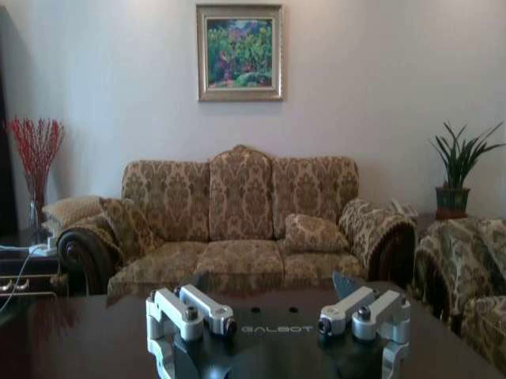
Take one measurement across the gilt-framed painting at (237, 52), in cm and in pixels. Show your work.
True size: about 78.0 cm
Edge pixels: (198, 52), (281, 52)
Size in pixels = 281 - 198 = 83 px
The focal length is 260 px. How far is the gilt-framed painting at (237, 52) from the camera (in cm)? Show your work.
Distance from the camera = focal length * true size / size in pixels = 260 * 78.0 / 83 = 244.3 cm
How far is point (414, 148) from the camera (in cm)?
255.4
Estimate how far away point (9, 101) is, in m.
2.379
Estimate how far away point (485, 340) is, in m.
1.124
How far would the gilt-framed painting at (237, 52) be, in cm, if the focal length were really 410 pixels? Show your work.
Distance from the camera = focal length * true size / size in pixels = 410 * 78.0 / 83 = 385.3 cm
